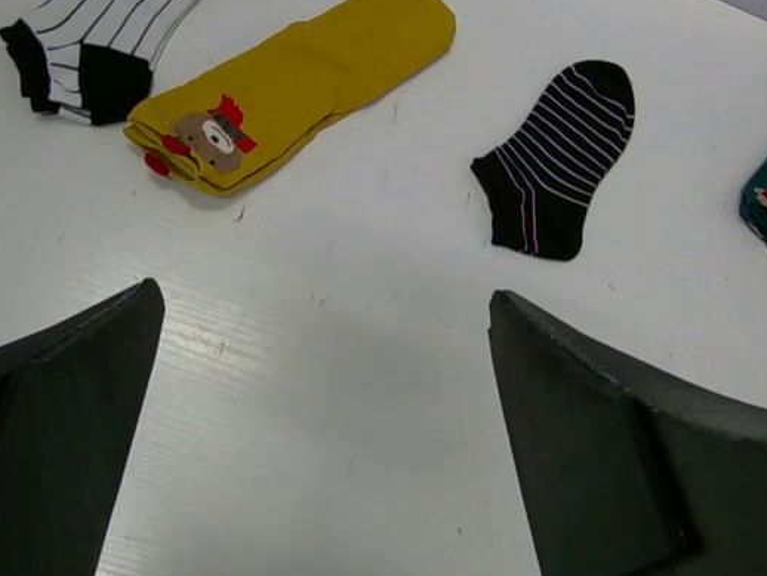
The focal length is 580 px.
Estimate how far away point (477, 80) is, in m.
0.470
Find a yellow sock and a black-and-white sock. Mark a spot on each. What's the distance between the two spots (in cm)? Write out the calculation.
Yellow sock: at (222, 131), depth: about 39.6 cm
Black-and-white sock: at (542, 176), depth: about 44.6 cm
Difference in the image plane: about 23.7 cm
Depth difference = 44.6 - 39.6 = 5.0 cm
Total distance = sqrt(difference in the image plane^2 + depth difference^2) = sqrt(23.7^2 + 5.0^2) = 24.2 cm
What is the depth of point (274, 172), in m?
0.406
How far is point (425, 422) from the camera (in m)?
0.370
